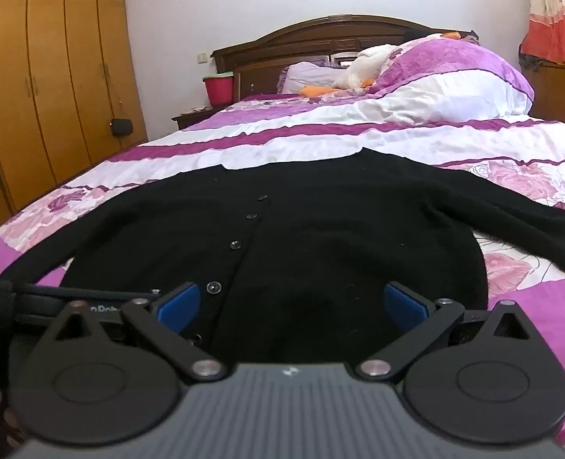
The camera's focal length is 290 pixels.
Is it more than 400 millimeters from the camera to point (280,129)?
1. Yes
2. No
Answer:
1. Yes
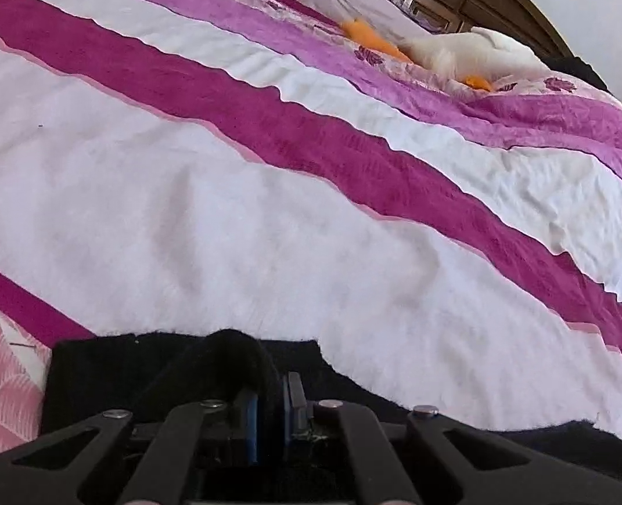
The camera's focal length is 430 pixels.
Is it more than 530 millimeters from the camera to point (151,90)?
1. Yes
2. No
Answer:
2. No
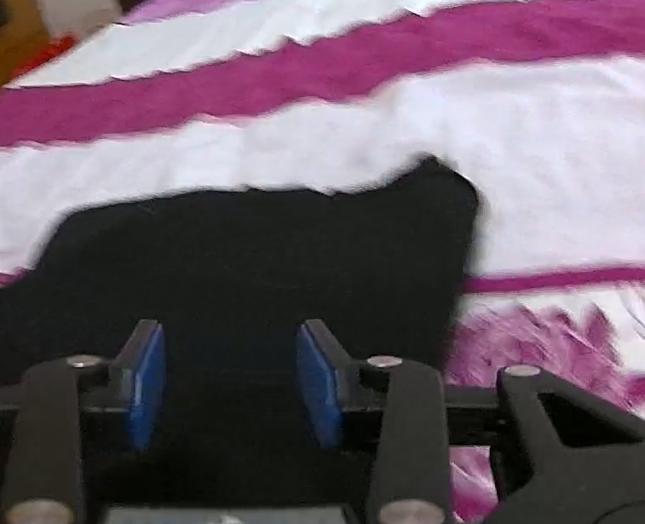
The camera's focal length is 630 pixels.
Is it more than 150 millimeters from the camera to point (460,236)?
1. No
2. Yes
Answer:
2. Yes
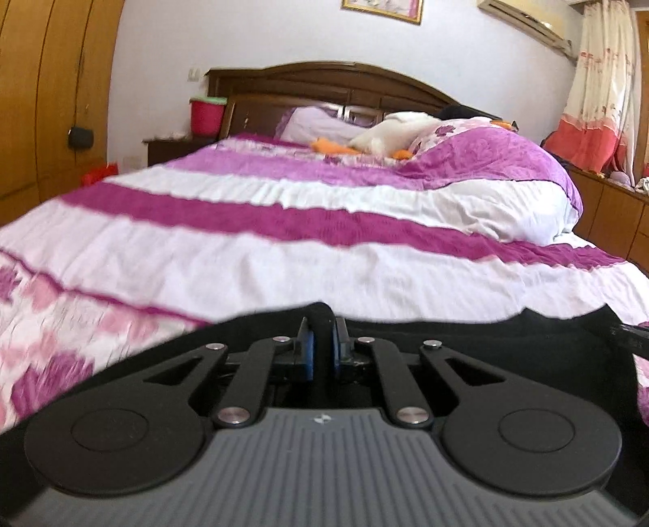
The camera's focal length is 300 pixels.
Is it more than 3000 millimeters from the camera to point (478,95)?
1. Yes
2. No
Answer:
2. No
